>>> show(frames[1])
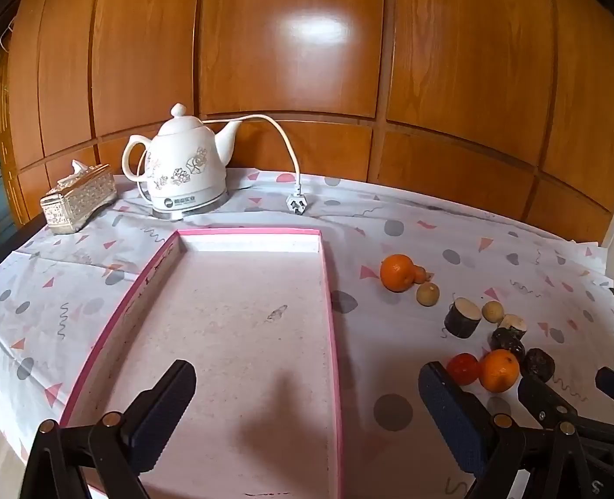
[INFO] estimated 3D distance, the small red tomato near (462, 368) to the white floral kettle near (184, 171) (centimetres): 44.2
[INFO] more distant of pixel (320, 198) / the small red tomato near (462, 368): pixel (320, 198)
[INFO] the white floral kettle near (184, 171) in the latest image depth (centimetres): 38.5
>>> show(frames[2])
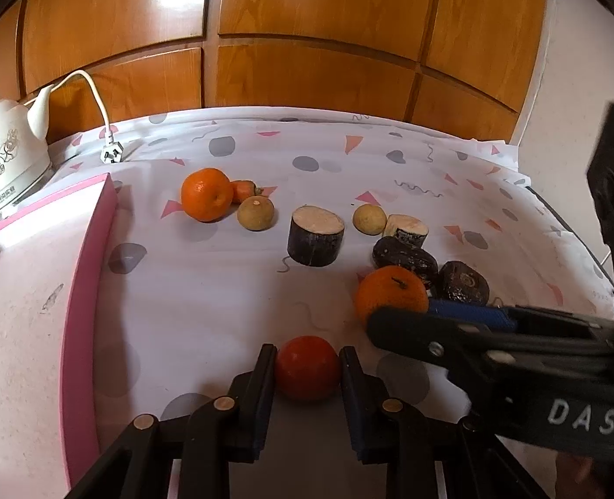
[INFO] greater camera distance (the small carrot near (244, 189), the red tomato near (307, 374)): small carrot
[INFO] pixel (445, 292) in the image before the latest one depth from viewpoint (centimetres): 29.0
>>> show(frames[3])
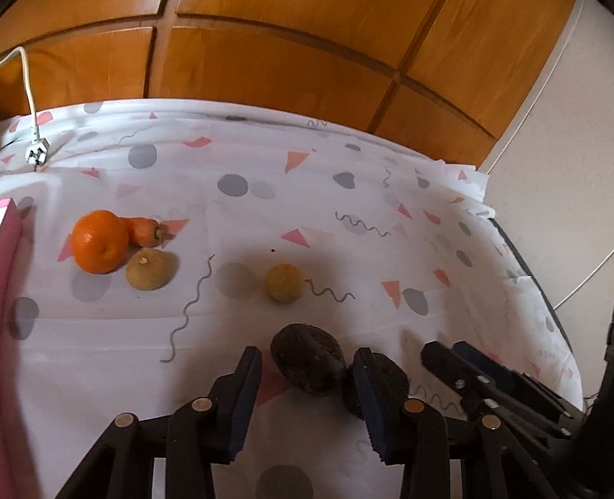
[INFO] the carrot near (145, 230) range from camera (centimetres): 15.8
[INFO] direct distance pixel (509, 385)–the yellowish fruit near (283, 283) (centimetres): 17.1
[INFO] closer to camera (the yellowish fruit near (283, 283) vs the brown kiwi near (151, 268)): brown kiwi
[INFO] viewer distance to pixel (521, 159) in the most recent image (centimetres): 49.1
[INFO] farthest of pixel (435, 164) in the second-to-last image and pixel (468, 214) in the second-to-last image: pixel (435, 164) in the second-to-last image
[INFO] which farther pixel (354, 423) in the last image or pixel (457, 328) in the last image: pixel (457, 328) in the last image
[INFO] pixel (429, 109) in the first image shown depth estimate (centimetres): 42.5
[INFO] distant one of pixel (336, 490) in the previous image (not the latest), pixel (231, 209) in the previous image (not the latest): pixel (231, 209) in the previous image (not the latest)
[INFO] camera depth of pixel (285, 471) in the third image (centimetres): 9.9
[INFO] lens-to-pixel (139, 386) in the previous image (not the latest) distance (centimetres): 9.4
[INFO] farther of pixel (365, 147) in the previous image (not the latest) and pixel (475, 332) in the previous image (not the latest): pixel (365, 147) in the previous image (not the latest)
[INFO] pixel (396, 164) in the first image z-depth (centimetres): 49.8
